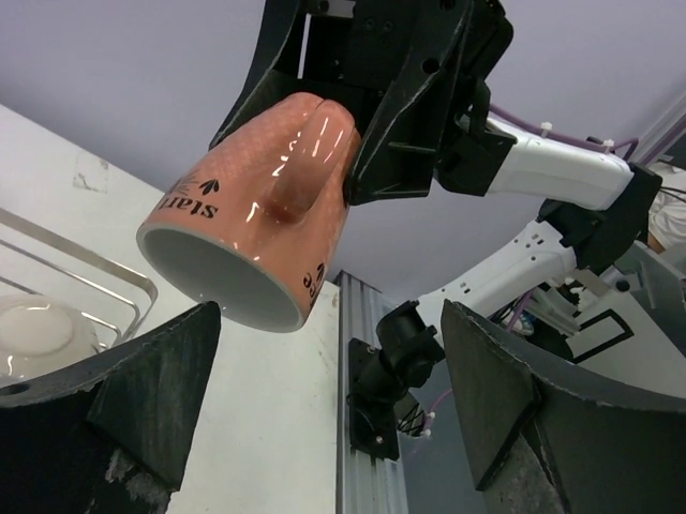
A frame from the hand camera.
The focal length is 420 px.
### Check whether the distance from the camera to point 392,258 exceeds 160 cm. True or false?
false

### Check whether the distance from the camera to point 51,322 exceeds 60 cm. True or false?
false

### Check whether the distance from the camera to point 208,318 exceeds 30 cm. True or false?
false

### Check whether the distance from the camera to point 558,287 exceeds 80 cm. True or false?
true

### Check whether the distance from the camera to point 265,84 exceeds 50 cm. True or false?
false

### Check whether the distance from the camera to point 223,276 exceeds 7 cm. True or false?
true

